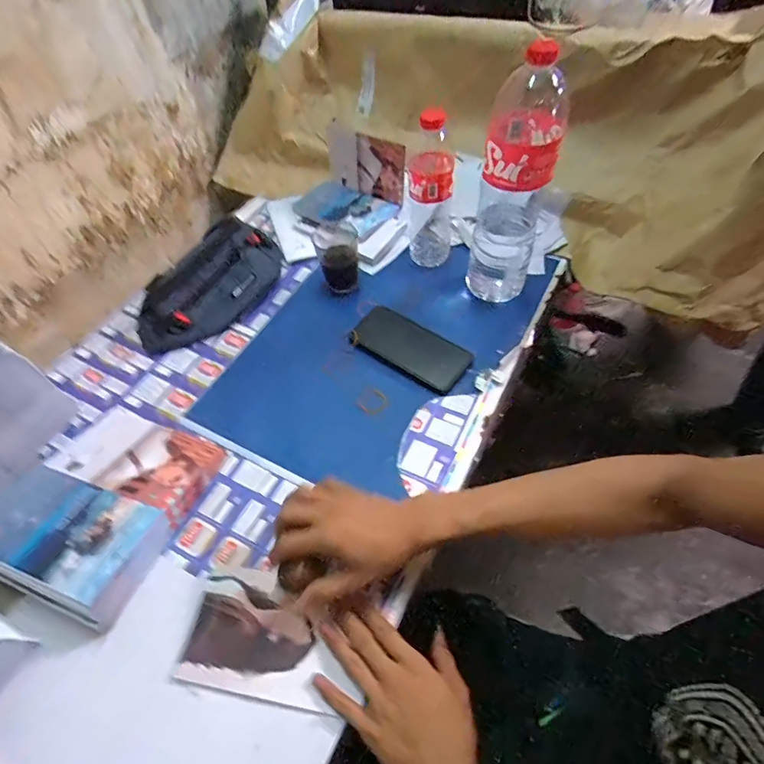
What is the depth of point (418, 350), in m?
0.631
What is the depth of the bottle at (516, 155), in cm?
58.4
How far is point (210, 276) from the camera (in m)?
0.675
